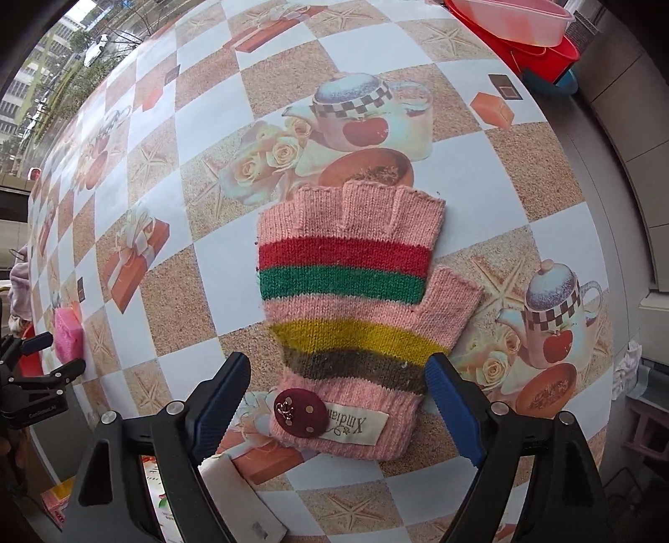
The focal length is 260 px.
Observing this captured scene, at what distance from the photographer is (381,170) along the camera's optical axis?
0.429 feet

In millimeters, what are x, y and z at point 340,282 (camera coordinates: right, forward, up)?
(2, 122, 1)

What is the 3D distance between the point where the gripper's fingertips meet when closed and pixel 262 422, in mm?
73

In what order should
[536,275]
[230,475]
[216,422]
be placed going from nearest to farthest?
1. [216,422]
2. [536,275]
3. [230,475]

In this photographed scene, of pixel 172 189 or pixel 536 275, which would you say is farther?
pixel 172 189

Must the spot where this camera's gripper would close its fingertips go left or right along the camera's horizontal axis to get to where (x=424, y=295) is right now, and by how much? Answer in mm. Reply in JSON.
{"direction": "right", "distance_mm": 42}

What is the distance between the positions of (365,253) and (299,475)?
153mm

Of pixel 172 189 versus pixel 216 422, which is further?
pixel 172 189

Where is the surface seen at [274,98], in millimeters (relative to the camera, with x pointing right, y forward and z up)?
(-43, 139, 128)

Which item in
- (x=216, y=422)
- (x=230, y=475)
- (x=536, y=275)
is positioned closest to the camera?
(x=216, y=422)

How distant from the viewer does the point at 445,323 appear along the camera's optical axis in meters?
0.121

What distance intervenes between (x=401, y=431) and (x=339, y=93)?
0.669 ft

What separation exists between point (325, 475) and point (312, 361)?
0.303ft

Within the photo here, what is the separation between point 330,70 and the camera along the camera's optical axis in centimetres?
13.2

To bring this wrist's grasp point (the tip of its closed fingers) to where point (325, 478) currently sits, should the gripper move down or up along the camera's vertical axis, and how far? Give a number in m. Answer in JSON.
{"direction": "down", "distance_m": 0.095}

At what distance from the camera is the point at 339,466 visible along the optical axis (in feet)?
0.452

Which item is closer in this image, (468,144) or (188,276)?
(468,144)

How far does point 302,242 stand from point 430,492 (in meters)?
0.184

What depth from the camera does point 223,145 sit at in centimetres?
14.5

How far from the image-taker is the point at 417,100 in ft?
0.411

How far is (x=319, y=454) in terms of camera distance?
0.140 metres

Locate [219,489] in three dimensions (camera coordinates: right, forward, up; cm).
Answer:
(-7.9, 12.0, -13.8)

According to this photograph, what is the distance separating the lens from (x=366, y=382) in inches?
4.78

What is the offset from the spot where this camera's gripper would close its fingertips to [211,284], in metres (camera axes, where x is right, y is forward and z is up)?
(-0.079, 0.018, 0.037)

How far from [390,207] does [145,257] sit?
17.7cm

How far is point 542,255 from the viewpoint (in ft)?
0.382

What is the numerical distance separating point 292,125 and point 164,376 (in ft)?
0.651
